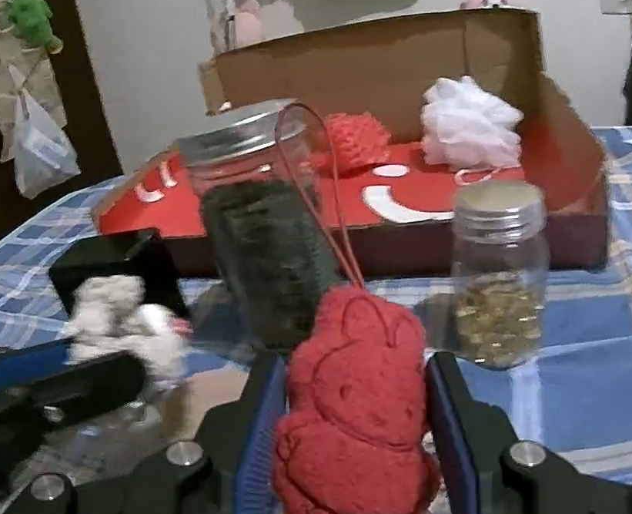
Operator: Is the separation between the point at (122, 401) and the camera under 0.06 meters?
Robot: No
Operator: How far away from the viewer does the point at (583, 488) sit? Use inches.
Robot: It's about 2.5 inches away.
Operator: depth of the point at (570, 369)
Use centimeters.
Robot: Maybe 19.0 centimeters.
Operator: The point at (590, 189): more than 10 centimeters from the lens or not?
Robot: Yes
